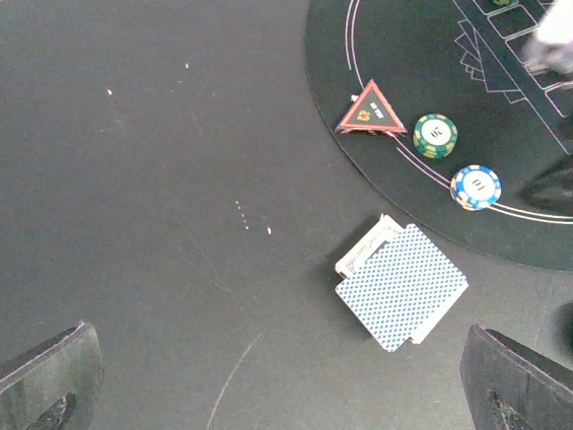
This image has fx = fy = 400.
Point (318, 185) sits 37.7 centimeters from the camera.
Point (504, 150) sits 38.8 centimeters from the camera.
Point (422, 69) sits 41.7 centimeters from the camera.
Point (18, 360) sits 7.2 centimeters from the camera.
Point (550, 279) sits 35.0 centimeters from the camera.
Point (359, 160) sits 38.4 centimeters from the camera.
